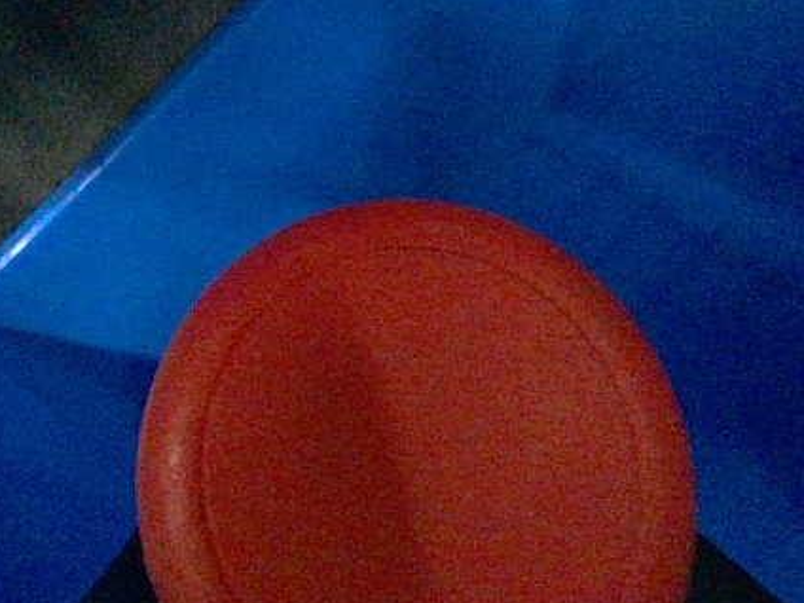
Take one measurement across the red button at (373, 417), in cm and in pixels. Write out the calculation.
Physical size ~ 4.3 cm
Edge pixels: (145, 417), (681, 417)
Size in pixels = 681 - 145 = 536 px
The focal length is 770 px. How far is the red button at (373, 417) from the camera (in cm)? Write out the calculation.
Depth = focal length * physical size / size in pixels = 770 * 4.3 / 536 = 6.2 cm
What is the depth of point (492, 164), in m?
0.413
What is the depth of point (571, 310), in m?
0.063
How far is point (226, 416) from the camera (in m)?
0.064
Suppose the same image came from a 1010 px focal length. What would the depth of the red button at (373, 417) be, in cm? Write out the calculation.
Depth = focal length * physical size / size in pixels = 1010 * 4.3 / 536 = 8.1 cm
